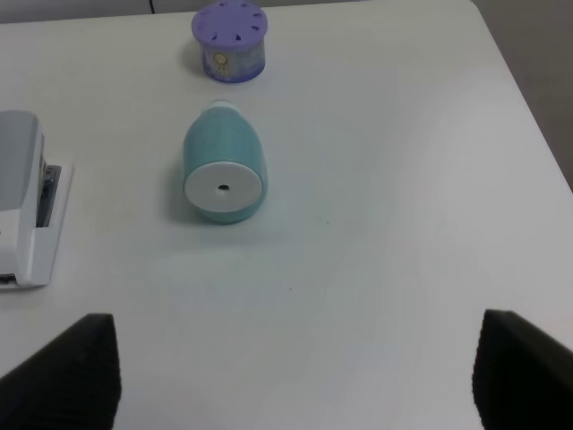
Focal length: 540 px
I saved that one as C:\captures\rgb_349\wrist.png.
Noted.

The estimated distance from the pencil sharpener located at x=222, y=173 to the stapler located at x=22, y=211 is 15 cm.
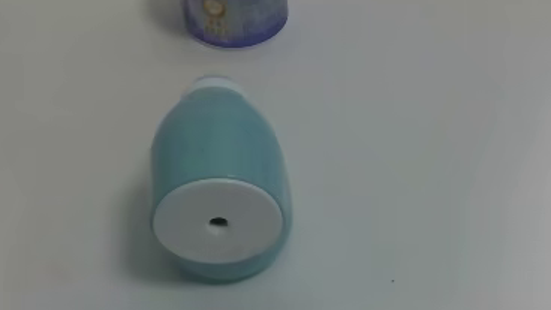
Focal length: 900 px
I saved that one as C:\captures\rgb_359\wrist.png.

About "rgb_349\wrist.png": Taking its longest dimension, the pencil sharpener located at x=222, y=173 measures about 10 cm.
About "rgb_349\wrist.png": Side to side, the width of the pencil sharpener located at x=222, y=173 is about 6 cm.
